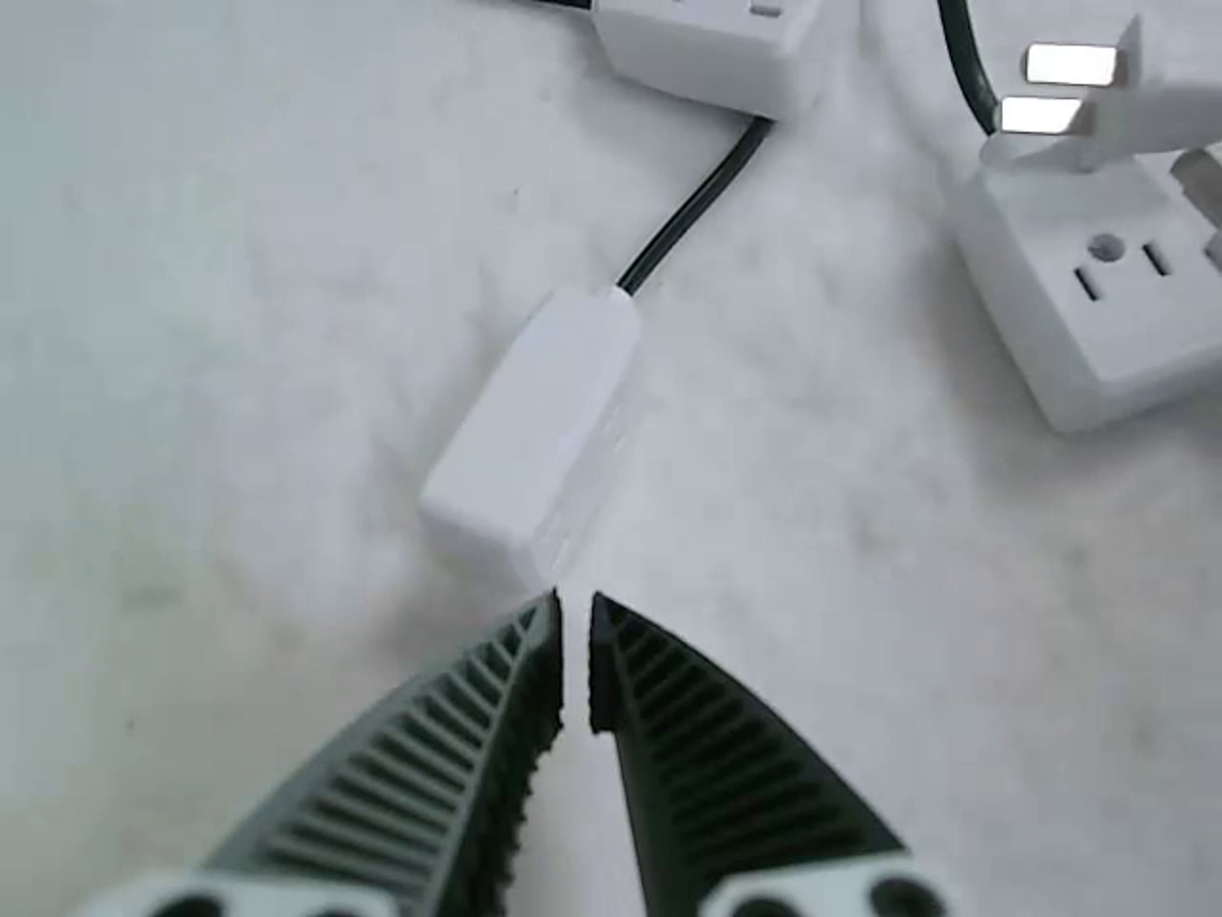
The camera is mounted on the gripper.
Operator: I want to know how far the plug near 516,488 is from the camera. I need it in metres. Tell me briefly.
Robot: The z-distance from the camera to the plug near 516,488 is 0.131 m.
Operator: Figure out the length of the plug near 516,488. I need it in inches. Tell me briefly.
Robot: The overall length of the plug near 516,488 works out to 2.1 in.
